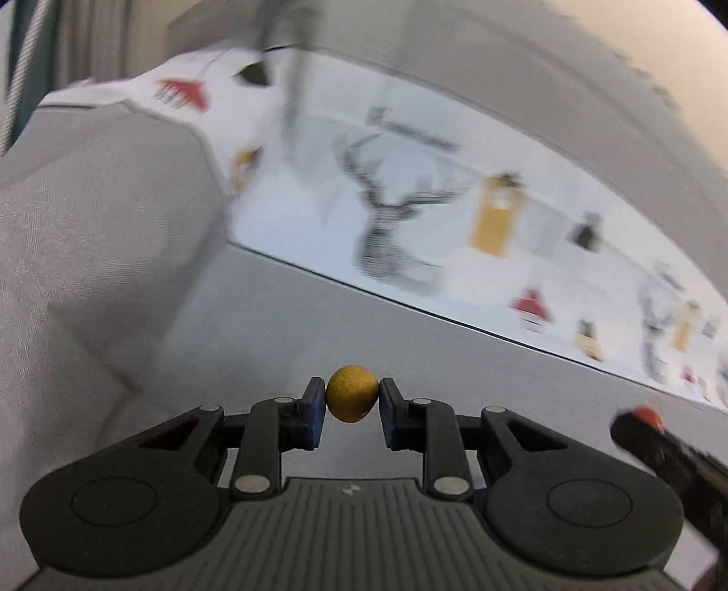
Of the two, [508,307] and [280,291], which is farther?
[508,307]

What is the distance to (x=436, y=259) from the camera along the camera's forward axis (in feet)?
1.50

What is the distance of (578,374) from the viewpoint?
0.43 m

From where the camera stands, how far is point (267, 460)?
0.228 ft

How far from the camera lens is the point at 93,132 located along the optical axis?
18.4cm

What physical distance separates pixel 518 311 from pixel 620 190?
0.29 metres

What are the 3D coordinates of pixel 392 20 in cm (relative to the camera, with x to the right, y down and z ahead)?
(5.0, -37.7, 32.8)

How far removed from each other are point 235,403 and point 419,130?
1.317 ft

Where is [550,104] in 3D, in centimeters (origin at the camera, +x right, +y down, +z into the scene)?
(28.9, -29.5, 37.1)

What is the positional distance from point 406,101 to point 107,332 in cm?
42.9

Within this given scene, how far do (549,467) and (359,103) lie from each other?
1.481ft

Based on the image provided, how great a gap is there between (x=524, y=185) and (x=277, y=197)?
1.168 feet

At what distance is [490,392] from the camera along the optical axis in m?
0.37

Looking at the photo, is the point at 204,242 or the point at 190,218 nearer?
the point at 190,218

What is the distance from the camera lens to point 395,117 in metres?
0.40

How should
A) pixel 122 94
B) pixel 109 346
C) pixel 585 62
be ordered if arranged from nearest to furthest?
pixel 109 346 → pixel 122 94 → pixel 585 62

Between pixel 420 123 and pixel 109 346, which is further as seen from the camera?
pixel 420 123

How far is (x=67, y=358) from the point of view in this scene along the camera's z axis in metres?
0.14

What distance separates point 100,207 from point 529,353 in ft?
1.65

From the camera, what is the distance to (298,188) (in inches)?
17.56

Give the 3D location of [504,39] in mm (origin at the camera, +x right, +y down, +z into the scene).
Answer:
(210, -371, 329)

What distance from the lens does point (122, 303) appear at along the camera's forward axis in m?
0.19

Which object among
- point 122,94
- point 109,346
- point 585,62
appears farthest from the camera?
point 585,62
